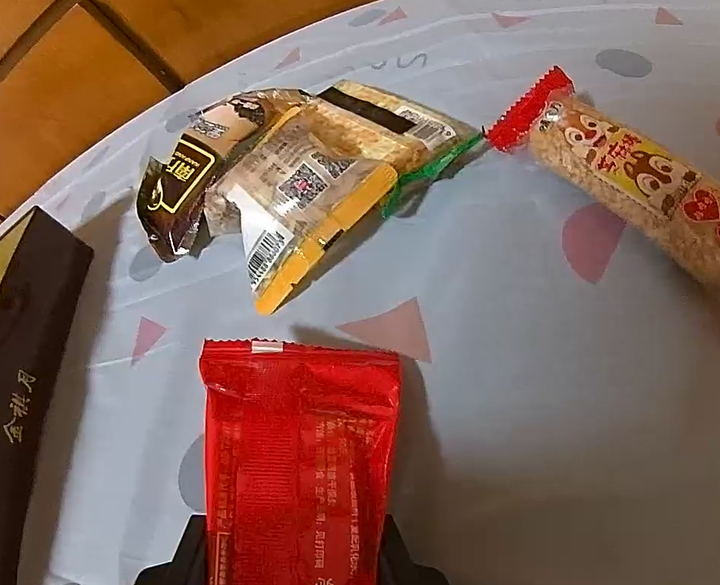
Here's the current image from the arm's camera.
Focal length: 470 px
Operator: Please report how much more distance separates the camera from the dark-and-gold wrapped snack located at (x=193, y=178) than from the table located at (x=595, y=482). In metres, please.
Robot: Approximately 0.125 m
Operator: How far does the red snack packet located at (x=300, y=513) lie from the point of view of this shot? In metres, please.
Robot: Approximately 0.096 m
Operator: What's the depth of point (x=300, y=99) in this frame? In metres, please.
Robot: Approximately 0.243 m
Operator: What distance is the red-ended wrapper located at (x=649, y=195) from the camera at? In metres, please.
Robot: Approximately 0.124 m
Operator: i need the depth for point (x=293, y=439)
In metres, please.
Robot: Approximately 0.110 m
Operator: Which is farther away in this picture, point (x=14, y=85) or point (x=502, y=512)?
Robot: Point (x=14, y=85)
Operator: quick q: point (x=330, y=539) farther from cam than point (x=623, y=173)? Write 1 for yes and 0 for no.
Robot: 0
Operator: is point (x=460, y=323) closer than 0.2 m to the camera
Write 1 for yes and 0 for no.
Robot: 1
